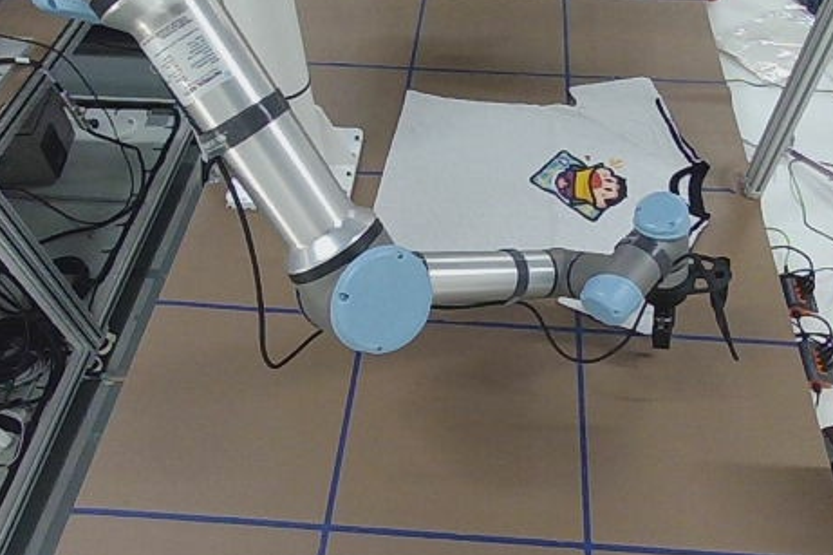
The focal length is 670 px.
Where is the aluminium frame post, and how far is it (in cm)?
(824, 46), 114.0 cm
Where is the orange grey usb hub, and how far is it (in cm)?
(799, 291), 137.9 cm
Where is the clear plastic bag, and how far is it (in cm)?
(770, 42), 197.1 cm
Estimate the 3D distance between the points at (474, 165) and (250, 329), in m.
0.620
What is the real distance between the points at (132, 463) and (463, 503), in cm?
54.0
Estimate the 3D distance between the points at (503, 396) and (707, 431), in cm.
34.6
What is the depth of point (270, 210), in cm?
66.9
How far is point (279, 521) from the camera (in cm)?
102.8
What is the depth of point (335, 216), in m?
0.678
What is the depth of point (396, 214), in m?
1.403
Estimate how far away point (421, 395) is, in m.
1.155
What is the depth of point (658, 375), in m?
1.185
